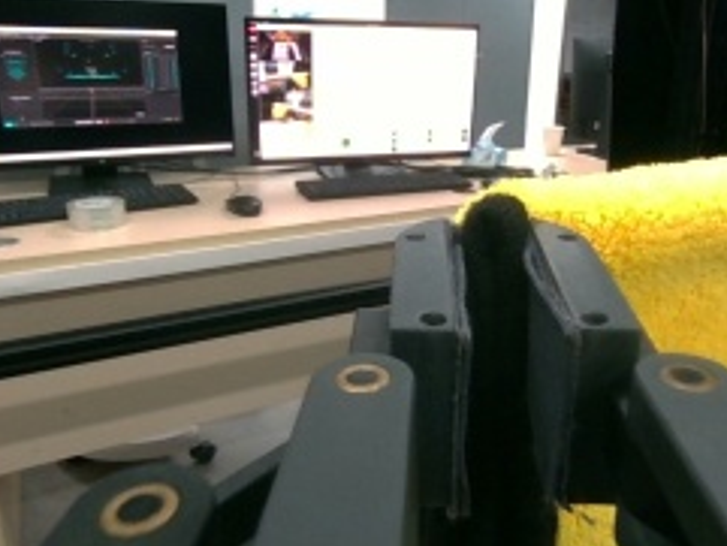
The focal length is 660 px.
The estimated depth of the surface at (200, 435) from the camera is 6.2 feet.
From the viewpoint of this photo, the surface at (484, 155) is 5.9 feet away.
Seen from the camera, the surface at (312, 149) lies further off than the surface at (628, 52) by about 1.5 feet.
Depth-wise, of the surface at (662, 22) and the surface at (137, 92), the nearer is the surface at (662, 22).
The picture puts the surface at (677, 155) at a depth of 4.3 feet.
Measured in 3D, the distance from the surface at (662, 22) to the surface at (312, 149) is 2.8 feet.
